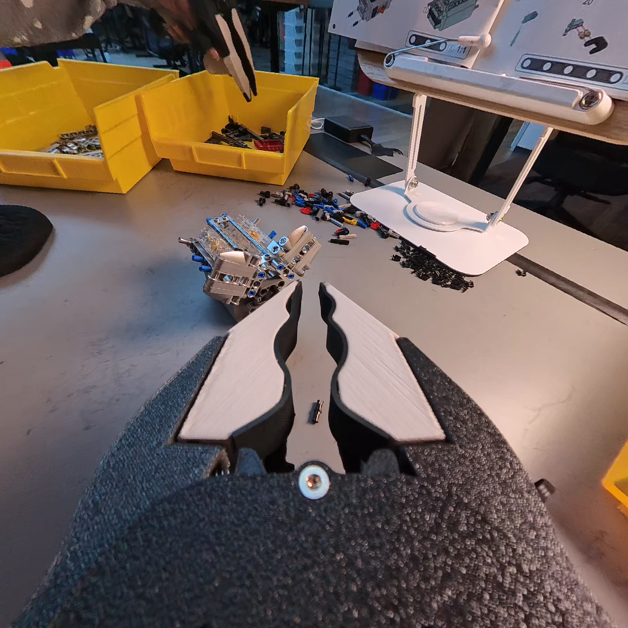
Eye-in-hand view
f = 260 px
- i need the depth for the grey brick engine model at (251, 258)
A rough figure will do.
- 18 cm
- How far off is pixel (566, 77) from pixel (43, 445)? A rough figure will do.
- 47 cm
- Can you tell how far the small black pin at (316, 411) is from the camera? A rough figure will do.
- 19 cm
- How far are the grey brick engine model at (251, 258) and the small black pin at (316, 411) from each other? A rough figure will do.
- 12 cm
